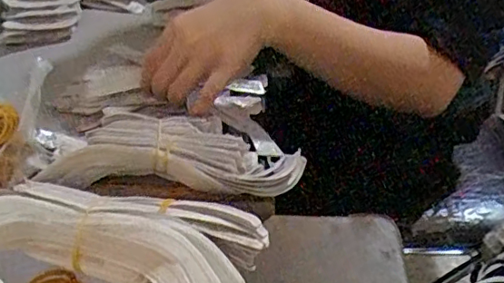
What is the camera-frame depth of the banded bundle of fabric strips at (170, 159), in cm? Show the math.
Opposite edges: (57, 157), (305, 169)
Actual size parallel to the image plane ≈ 23.9 cm
Size in the image = √((305 − 57)² + (169 − 157)²) = 248 px
Focal length ≈ 540 px
Depth = focal length × actual size / size in the image = 540 × 23.9 / 248 = 52.0 cm
